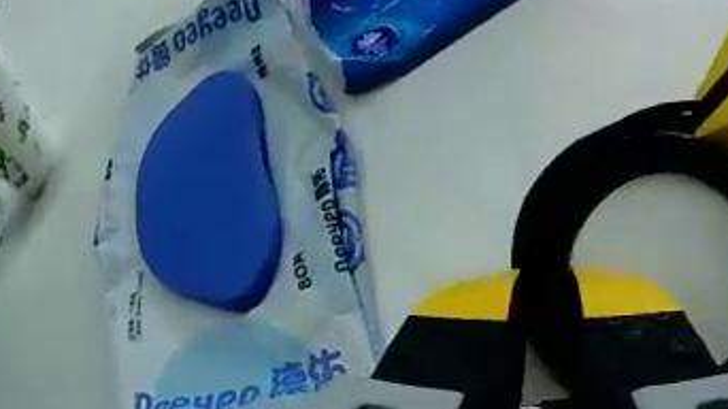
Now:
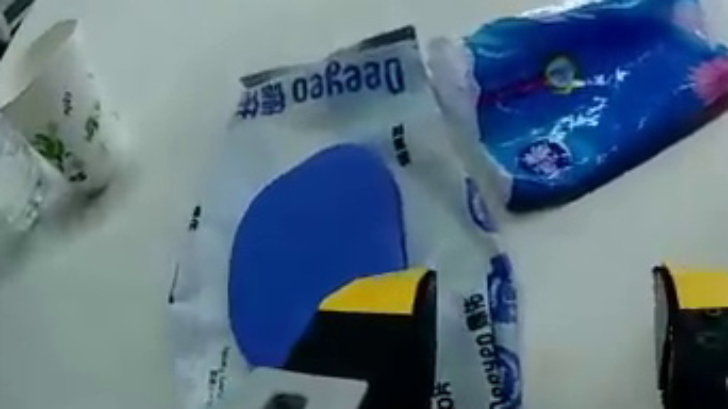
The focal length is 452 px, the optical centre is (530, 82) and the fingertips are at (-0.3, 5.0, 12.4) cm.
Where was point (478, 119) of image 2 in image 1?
[312, 20]
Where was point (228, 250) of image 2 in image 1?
[134, 187]
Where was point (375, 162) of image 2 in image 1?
[240, 81]
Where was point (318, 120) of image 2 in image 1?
[194, 60]
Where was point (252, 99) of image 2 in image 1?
[144, 60]
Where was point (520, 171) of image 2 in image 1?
[351, 55]
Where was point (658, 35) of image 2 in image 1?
out of view
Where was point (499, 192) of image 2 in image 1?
[335, 77]
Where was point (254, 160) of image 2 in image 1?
[149, 109]
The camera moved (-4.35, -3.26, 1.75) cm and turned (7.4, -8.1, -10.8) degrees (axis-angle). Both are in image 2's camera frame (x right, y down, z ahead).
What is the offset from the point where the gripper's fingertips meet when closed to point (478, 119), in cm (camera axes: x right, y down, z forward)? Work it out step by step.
Same point in image 1: (312, 20)
Lens distortion: too large to triangulate
Estimated depth ≈ 17.7 cm
Right of the camera = (x - centre x) × depth / focal length = (478 - 530) × 17.7 / 452 = -2.0 cm
Down from the camera = (y - centre y) × depth / focal length = (119 - 82) × 17.7 / 452 = 1.4 cm
From the fingertips = (right, down, depth) - fingertips = (-2.0, 1.4, 17.7) - (-0.3, 5.0, 12.4) = (-1.7, -3.6, 5.3) cm
Would the fingertips close on that exact spot? no
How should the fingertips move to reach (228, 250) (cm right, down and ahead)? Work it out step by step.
Same point in image 1: (134, 187)
Lens distortion: too large to triangulate
Estimated depth ≈ 13.9 cm
Right of the camera ≈ -11.8 cm
Down from the camera ≈ 6.6 cm
From the fingertips = (right, down, depth) - fingertips = (-11.8, 6.6, 13.9) - (-0.3, 5.0, 12.4) = (-11.5, 1.6, 1.5) cm
Would the fingertips close on that exact spot? no
